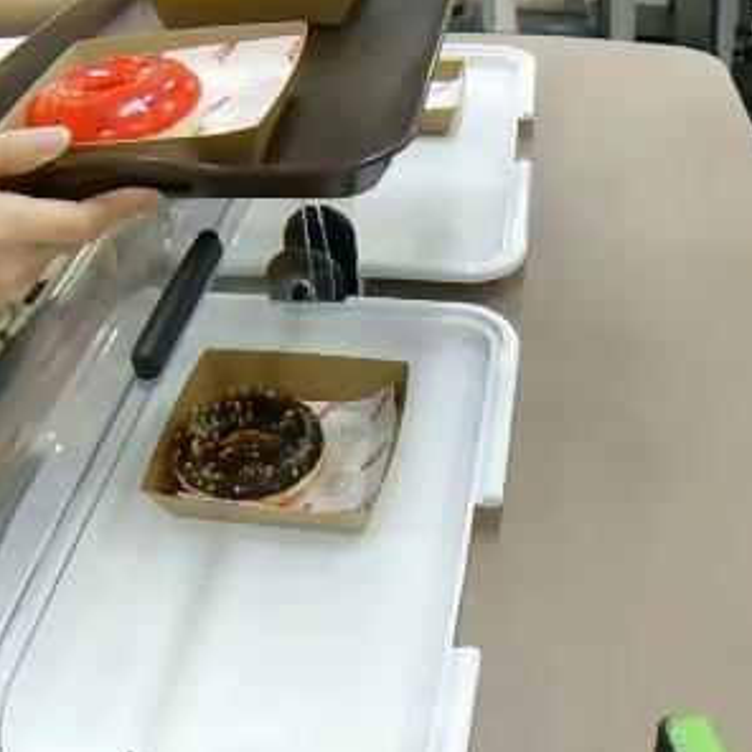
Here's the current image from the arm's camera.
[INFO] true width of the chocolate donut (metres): 0.091
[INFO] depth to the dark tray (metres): 0.505
